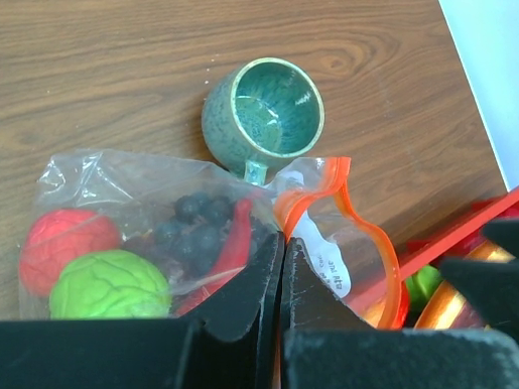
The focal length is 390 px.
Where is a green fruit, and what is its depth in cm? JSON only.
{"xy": [114, 283], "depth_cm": 22.9}
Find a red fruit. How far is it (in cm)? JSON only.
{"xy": [65, 235], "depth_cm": 27.5}
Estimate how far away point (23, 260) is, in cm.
27.4
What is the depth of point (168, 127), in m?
0.379
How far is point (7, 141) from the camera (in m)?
0.312
